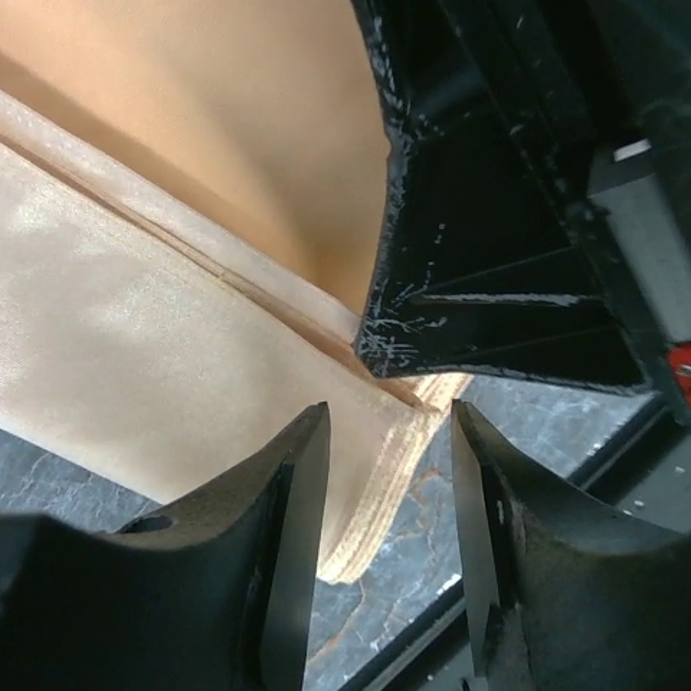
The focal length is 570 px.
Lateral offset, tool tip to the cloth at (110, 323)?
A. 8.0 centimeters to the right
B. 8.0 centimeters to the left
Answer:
B. 8.0 centimeters to the left
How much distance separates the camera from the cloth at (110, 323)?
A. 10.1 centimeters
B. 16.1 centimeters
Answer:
B. 16.1 centimeters
